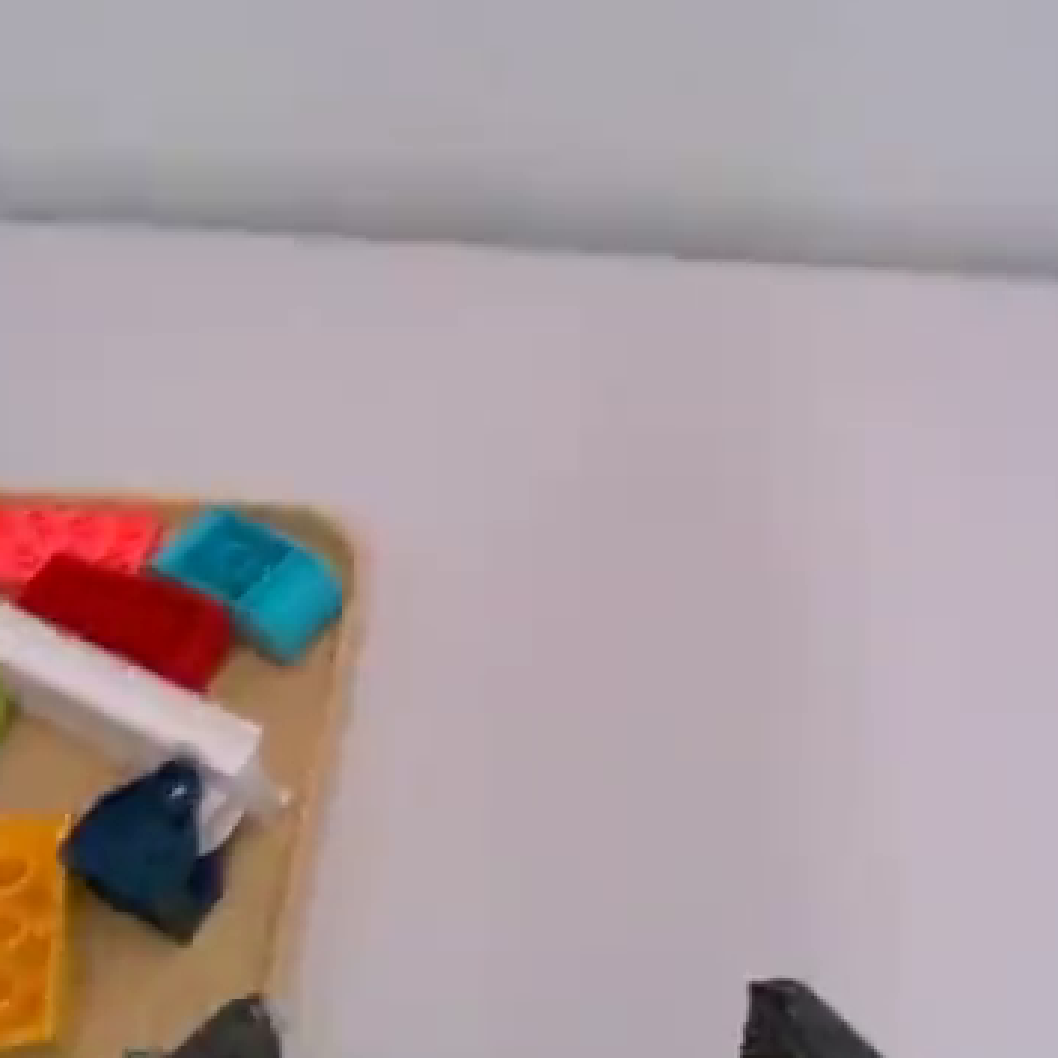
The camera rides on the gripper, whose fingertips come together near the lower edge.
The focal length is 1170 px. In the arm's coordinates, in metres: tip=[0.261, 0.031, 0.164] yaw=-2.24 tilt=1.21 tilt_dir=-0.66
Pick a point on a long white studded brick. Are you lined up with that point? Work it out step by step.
Long white studded brick: pixel (105, 699)
Spot straight below the gripper: below the picture
Gap right in the picture ≈ -0.116 m
Gap up in the picture ≈ 0.166 m
Picture right, in the arm's axes = (cos(yaw), sin(yaw)) = (cos(-2.24), sin(-2.24)) = (-0.620, -0.784)
Picture up, in the arm's axes = (-sin(yaw), cos(yaw)) = (0.784, -0.620)
Move = gap right × picture right + gap up × picture up = -0.116 × (-0.620, -0.784) + 0.166 × (0.784, -0.620) = (0.202, -0.012) m
Goal = tip + move = (0.261, 0.031) + (0.202, -0.012) = (0.463, 0.019) m
Distance to move = √(0.202² + (-0.012)²) = 0.202 m
Lined up (within 0.02 m)? 0.202 ≥ 0.02, so no
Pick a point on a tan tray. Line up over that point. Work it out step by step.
Tan tray: pixel (144, 991)
Spot straight below the gripper: below the picture
Gap right in the picture ≈ -0.103 m
Gap up in the picture ≈ 0.102 m
Picture right, in the arm's axes = (cos(yaw), sin(yaw)) = (cos(-2.24), sin(-2.24)) = (-0.620, -0.784)
Picture up, in the arm's axes = (-sin(yaw), cos(yaw)) = (0.784, -0.620)
Move = gap right × picture right + gap up × picture up = -0.103 × (-0.620, -0.784) + 0.102 × (0.784, -0.620) = (0.144, 0.018) m
Goal = tip + move = (0.261, 0.031) + (0.144, 0.018) = (0.405, 0.049) m
Distance to move = √(0.144² + 0.018²) = 0.145 m
Lined up already (within 0.02 m)? 0.145 ≥ 0.02, so no
